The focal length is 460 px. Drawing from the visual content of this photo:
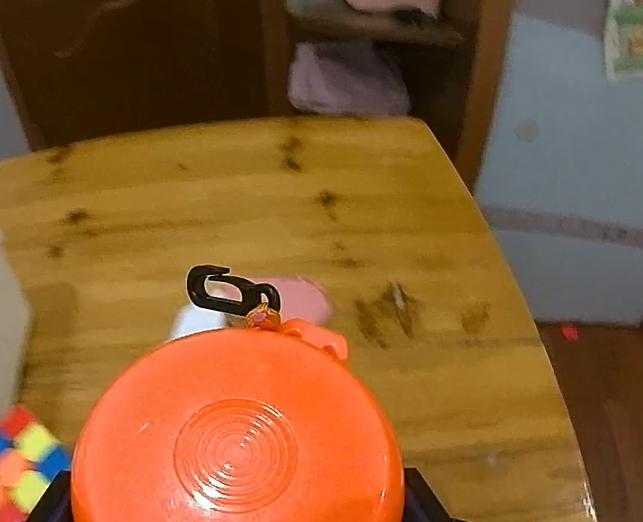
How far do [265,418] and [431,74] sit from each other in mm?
958

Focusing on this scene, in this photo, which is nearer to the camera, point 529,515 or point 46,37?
point 529,515

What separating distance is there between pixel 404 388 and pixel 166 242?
22.1cm

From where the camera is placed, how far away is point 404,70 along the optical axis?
1.091 meters

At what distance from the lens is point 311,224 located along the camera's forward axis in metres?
0.389

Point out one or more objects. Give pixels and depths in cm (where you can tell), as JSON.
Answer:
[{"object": "shelf", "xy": [373, 26], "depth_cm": 72.7}, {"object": "colourful cube", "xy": [10, 466], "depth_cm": 17.0}, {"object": "round orange case", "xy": [236, 483], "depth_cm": 8.2}, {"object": "wooden table", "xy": [443, 408], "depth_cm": 27.0}, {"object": "black clip", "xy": [222, 288]}]

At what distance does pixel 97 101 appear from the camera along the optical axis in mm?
1341

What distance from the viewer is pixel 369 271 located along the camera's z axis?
1.151 feet

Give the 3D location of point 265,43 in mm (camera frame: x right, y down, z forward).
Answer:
(-138, -652, 1268)

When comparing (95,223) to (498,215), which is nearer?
(95,223)

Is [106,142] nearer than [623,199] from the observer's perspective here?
Yes

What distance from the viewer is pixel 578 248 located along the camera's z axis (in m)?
1.006

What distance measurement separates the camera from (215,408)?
9.4cm

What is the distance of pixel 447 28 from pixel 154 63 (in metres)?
0.920

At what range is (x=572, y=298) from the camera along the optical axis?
1.129 m

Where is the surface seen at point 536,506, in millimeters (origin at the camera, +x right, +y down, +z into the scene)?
(133, 134, 224)

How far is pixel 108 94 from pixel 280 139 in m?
1.127

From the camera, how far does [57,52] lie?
119.3 centimetres
